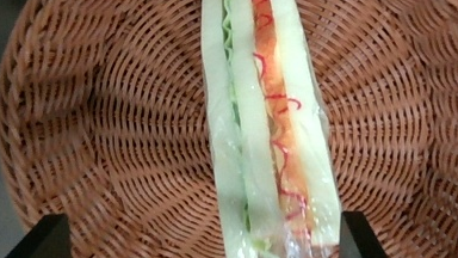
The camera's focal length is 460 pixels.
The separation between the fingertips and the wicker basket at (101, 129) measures 6.6 in.
